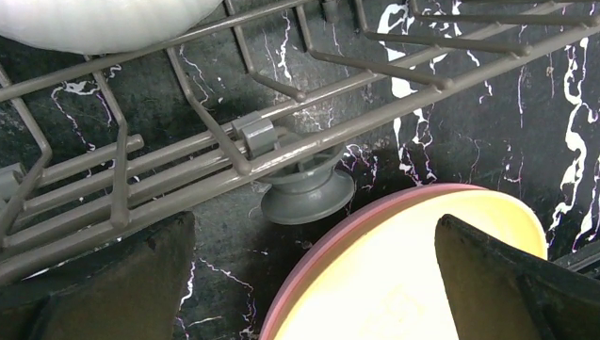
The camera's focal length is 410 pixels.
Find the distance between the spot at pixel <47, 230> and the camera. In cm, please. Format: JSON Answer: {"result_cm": 9}
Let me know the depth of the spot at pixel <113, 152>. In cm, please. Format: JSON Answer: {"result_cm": 17}
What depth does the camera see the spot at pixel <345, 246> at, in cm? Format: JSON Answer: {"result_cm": 18}
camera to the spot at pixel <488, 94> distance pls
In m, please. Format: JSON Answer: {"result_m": 0.24}
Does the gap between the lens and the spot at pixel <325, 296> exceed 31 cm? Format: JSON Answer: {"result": false}
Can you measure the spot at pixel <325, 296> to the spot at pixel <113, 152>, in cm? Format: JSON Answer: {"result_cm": 13}
